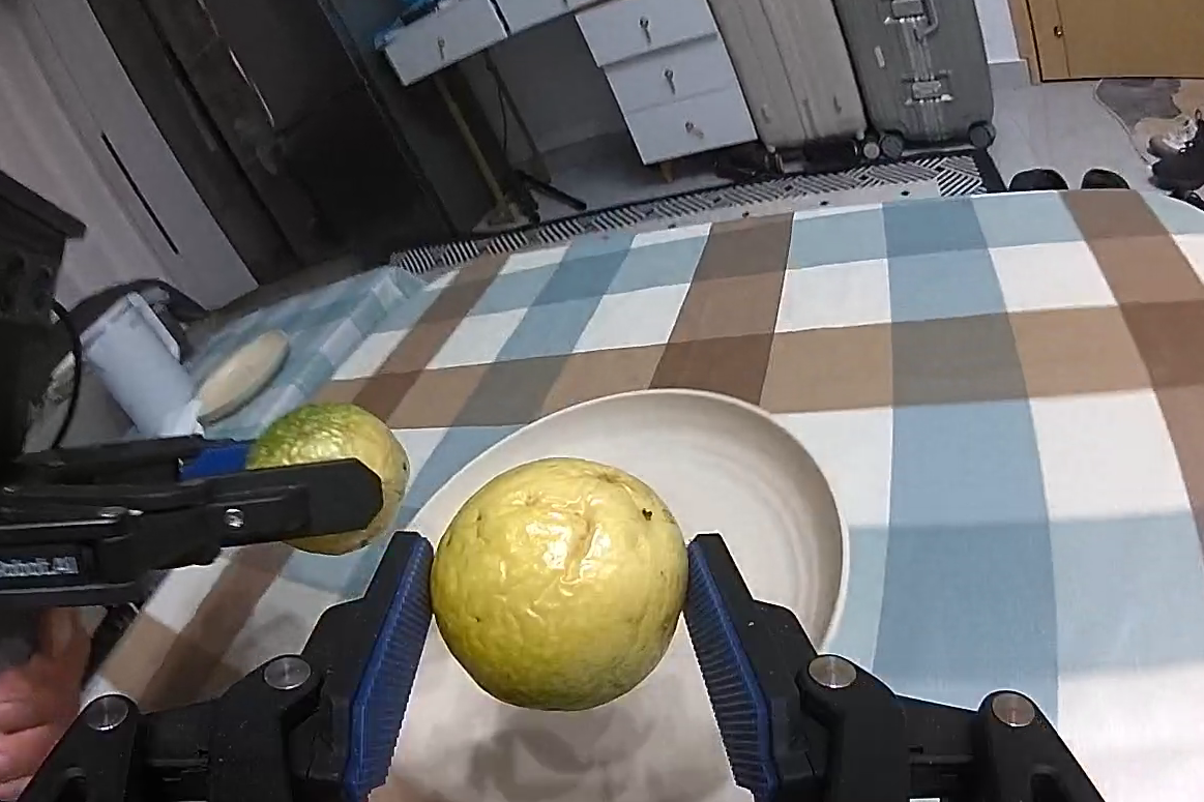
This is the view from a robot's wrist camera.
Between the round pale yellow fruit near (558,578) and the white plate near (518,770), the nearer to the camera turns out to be the round pale yellow fruit.
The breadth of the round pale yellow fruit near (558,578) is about 0.045m.
